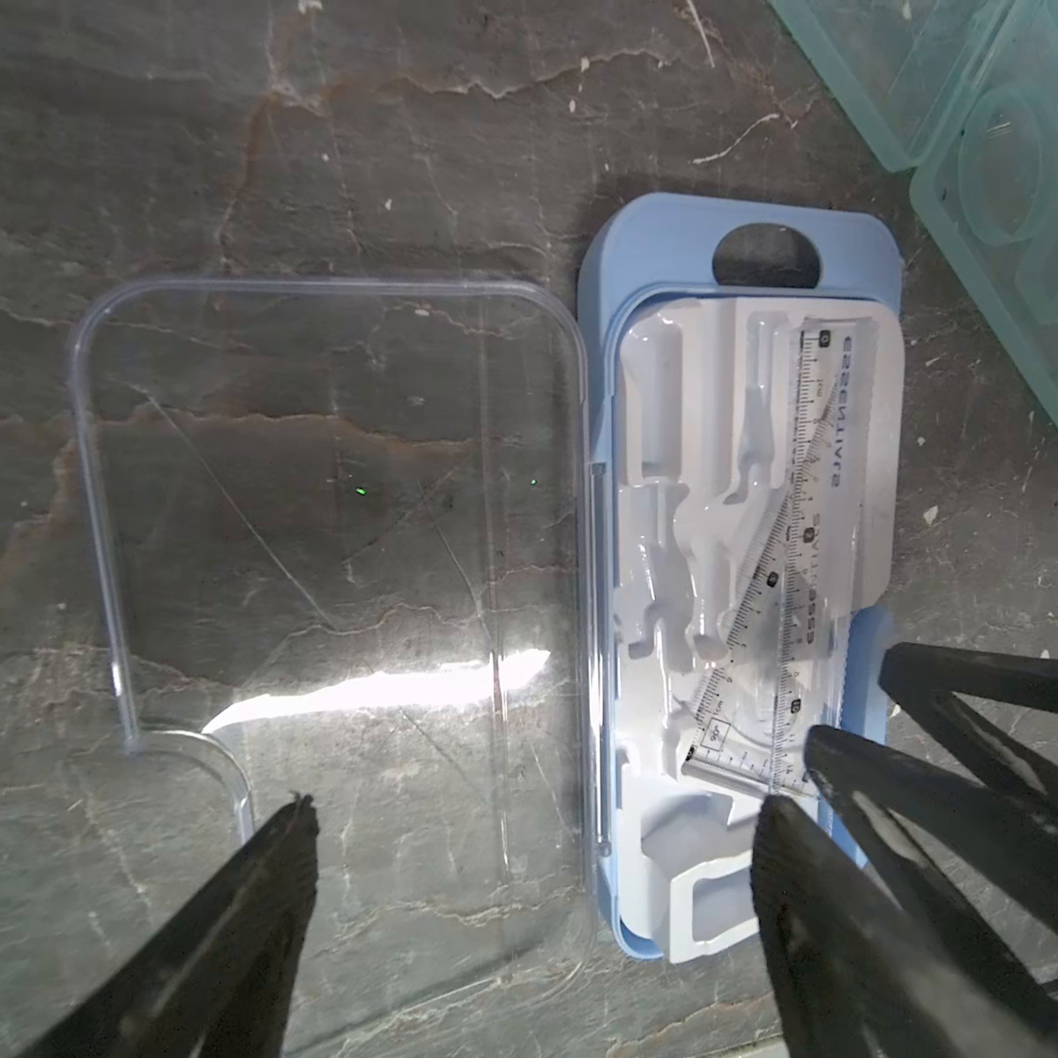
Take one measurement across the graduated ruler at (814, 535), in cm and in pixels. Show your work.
Real span ≈ 12.2 cm
Endpoints: (740, 791), (865, 364)
Span in the image = √((865 − 740)² + (791 − 364)²) = 445 px
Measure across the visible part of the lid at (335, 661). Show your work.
Real span ≈ 11.0 cm
Endpoints: (112, 667), (579, 656)
Span in the image = √((579 − 112)² + (667 − 656)²) = 467 px
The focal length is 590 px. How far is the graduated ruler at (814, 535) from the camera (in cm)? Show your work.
Depth = focal length × real span / span in the image = 590 × 12.2 / 445 = 16.2 cm
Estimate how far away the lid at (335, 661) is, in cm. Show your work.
Depth = focal length × real span / span in the image = 590 × 11.0 / 467 = 13.9 cm
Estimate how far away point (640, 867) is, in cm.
17.2
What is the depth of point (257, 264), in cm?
12.3
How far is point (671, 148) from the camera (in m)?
0.156
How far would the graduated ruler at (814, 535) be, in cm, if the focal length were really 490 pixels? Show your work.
Depth = focal length × real span / span in the image = 490 × 12.2 / 445 = 13.4 cm
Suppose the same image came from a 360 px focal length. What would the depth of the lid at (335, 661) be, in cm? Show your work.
Depth = focal length × real span / span in the image = 360 × 11.0 / 467 = 8.5 cm
